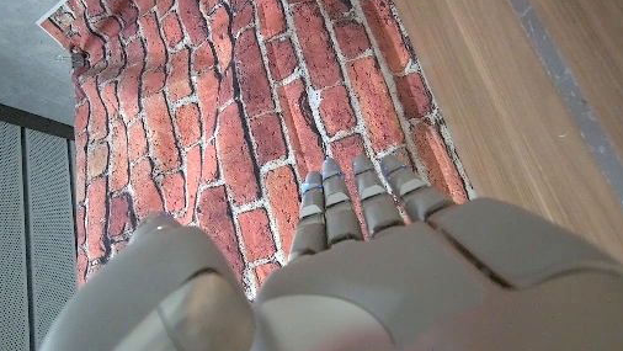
What is the true 3D distance from the spot at pixel (447, 37) to the spot at pixel (122, 181)? Give it in mm. Leave out the unit.
Answer:
696
What is the true 3D distance from the spot at pixel (246, 211) to the spot at pixel (106, 145)? Give it in mm. Leave out the unit.
Answer:
460
What is the true 3D distance from the spot at pixel (294, 219) to the spot at pixel (111, 176)? Give it in mm. Leave out the unit.
Answer:
478
What's the range from the camera to the spot at pixel (447, 37)? Give it in mm. Leave out the unit.
Answer:
379
What's the range from the camera to the spot at pixel (111, 176)? Give it in mm. Leave out the unit.
Answer:
637
Along the viewing direction, how far away is the spot at pixel (246, 211)? Give it in mm. Leave out the unit.
Answer:
501
From this vantage point, how far off is the spot at pixel (393, 57)? Give it in mm. Leave out the unit.
Answer:
539
What is the range offset of the spot at pixel (122, 181) behind the spot at pixel (294, 219)? Give it in mm. Leave out the unit.
Answer:
127
